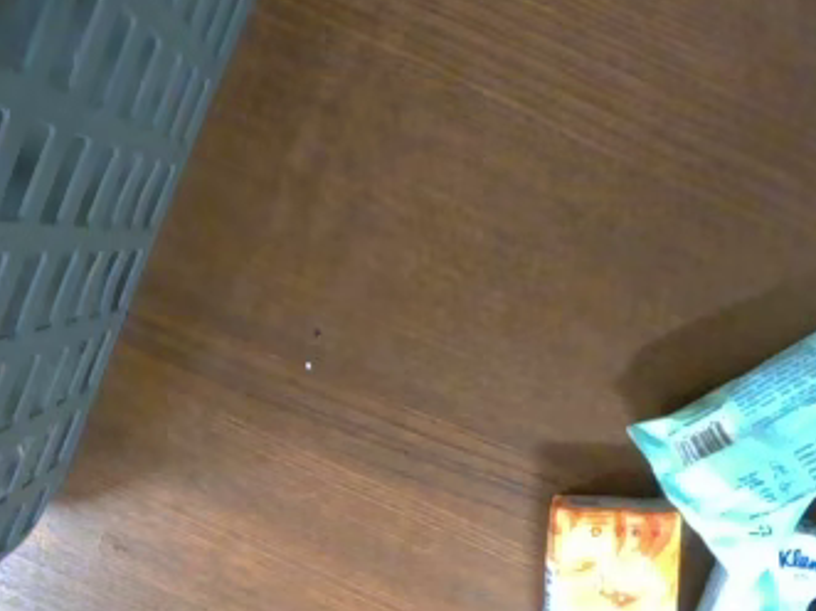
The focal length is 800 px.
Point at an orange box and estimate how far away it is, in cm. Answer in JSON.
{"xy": [610, 609], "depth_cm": 34.7}
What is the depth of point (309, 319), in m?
0.374
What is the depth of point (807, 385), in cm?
32.6
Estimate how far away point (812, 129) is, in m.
0.344
